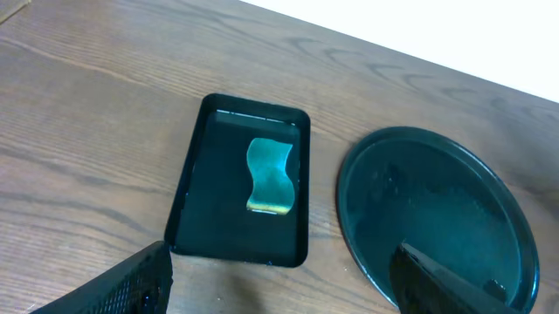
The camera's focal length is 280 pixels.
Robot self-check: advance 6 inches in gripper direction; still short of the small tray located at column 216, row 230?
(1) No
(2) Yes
(2) Yes
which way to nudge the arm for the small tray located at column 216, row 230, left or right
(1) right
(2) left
(2) left
